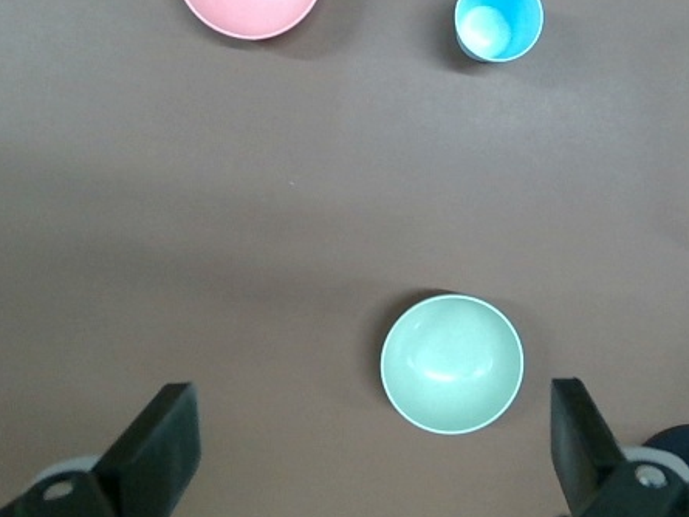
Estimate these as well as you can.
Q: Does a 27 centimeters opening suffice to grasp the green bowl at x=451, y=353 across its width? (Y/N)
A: Y.
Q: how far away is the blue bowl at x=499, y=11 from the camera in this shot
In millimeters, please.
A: About 583 millimeters from the camera.
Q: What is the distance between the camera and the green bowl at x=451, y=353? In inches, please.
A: The green bowl at x=451, y=353 sits about 23.8 inches away.
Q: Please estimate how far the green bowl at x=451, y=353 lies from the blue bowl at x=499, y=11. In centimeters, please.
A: Close to 34.3 centimeters.
